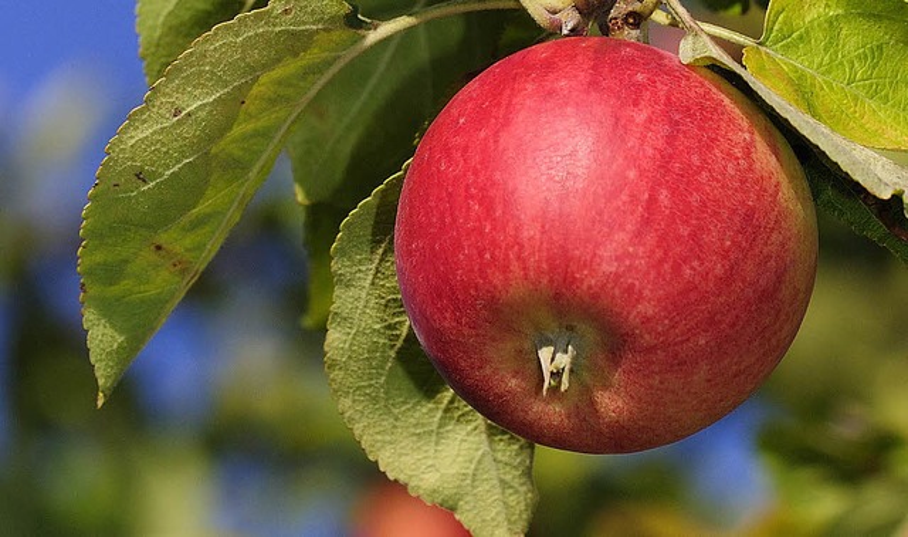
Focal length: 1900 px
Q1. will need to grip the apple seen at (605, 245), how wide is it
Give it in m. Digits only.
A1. 0.073

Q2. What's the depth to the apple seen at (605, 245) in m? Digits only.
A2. 0.322

